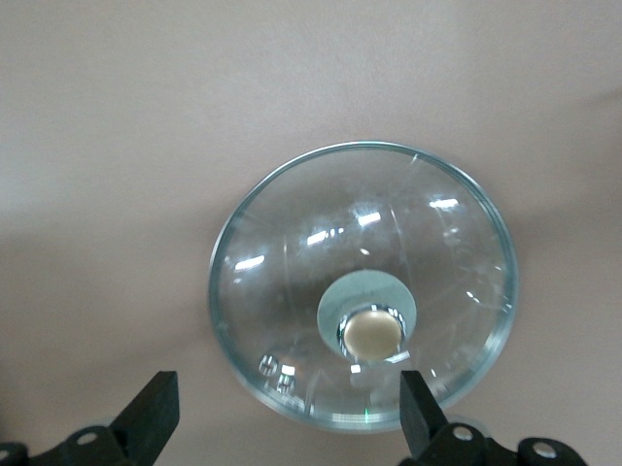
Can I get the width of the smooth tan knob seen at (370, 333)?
It's about 3.7 cm across.
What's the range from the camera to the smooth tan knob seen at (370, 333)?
Roughly 23.8 cm from the viewpoint.
